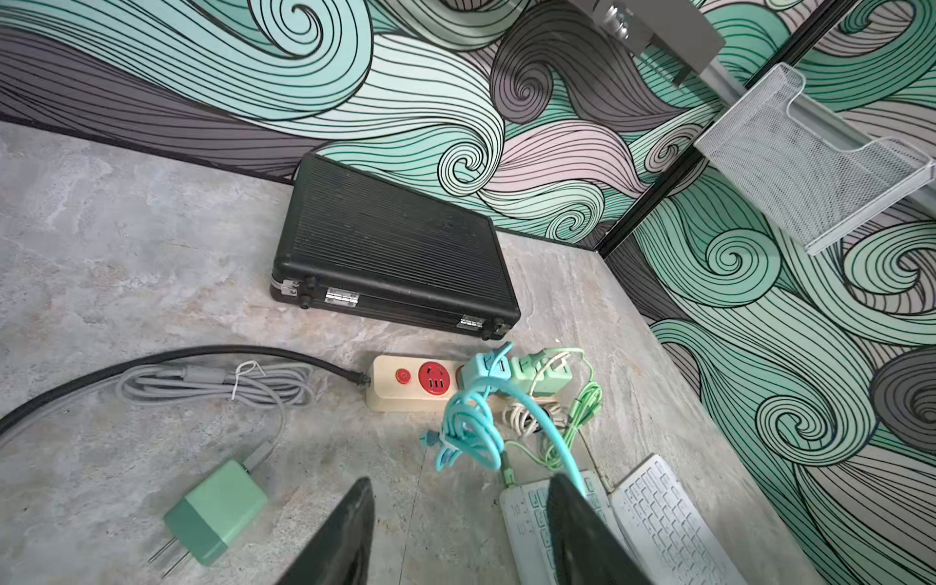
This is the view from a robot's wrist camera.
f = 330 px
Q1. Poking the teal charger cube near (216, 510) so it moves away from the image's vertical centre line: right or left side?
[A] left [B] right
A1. [B]

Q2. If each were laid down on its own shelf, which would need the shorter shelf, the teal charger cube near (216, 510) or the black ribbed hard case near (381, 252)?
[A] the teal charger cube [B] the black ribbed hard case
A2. [A]

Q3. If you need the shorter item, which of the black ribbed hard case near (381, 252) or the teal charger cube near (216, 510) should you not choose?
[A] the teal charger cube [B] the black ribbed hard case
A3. [B]

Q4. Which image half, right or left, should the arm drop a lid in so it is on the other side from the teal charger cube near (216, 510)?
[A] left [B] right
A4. [B]

